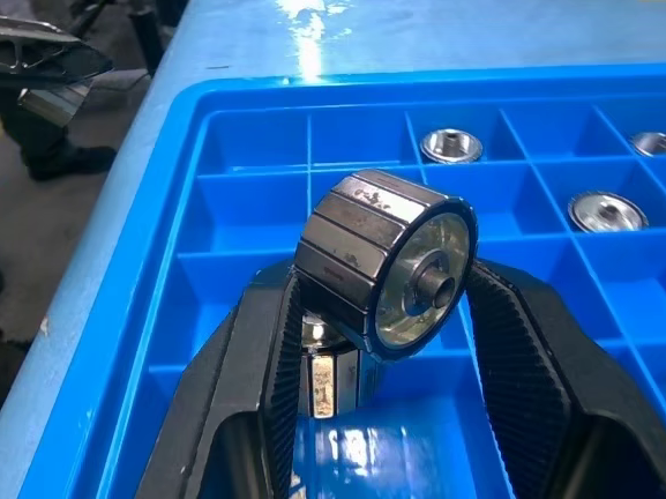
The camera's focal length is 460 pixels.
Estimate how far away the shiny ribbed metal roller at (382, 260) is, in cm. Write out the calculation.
Physical span ≈ 3.3 cm
Edges: (354, 340), (411, 182)
Span in pixels = √((411 - 354)² + (340 - 182)²) = 168 px
Distance from the camera = focal length × physical span / span in pixels = 460 × 3.3 / 168 = 9.0 cm
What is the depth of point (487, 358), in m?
0.087
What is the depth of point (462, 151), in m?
0.244
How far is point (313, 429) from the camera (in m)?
0.163
